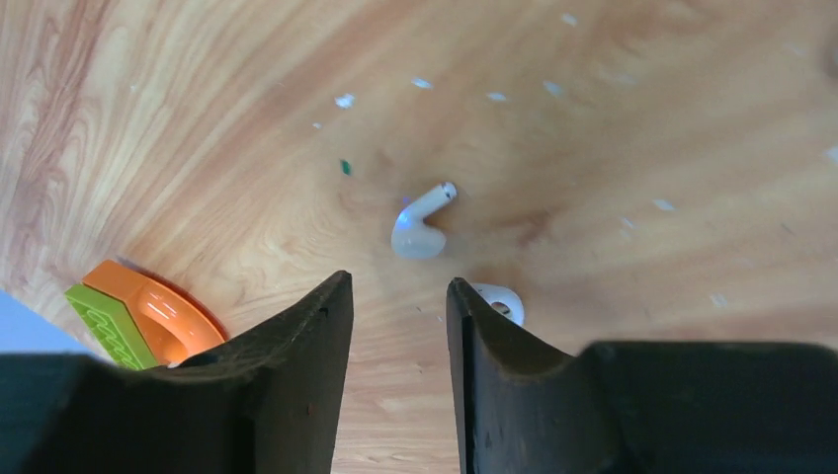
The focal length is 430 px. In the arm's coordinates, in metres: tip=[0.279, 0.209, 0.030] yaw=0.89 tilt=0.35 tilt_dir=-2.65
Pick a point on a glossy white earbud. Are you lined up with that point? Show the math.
Glossy white earbud: pixel (417, 241)
Spot straight below the gripper: (411, 257)
Offset right in the image ≈ 0.002 m
Offset up in the image ≈ 0.010 m
Image right, in the arm's axes = (cos(yaw), sin(yaw)) = (cos(0.89), sin(0.89)) = (0.629, 0.777)
Image up, in the arm's axes = (-sin(yaw), cos(yaw)) = (-0.777, 0.629)
Move = offset right · image right + offset up · image up = 0.002 · (0.629, 0.777) + 0.010 · (-0.777, 0.629) = (-0.007, 0.008) m
Goal = tip + move = (0.279, 0.209) + (-0.007, 0.008) = (0.272, 0.217) m
Distance to move = √((-0.007)² + 0.008²) = 0.011 m
Lined up (within 0.02 m)? 0.011 < 0.02, so yes
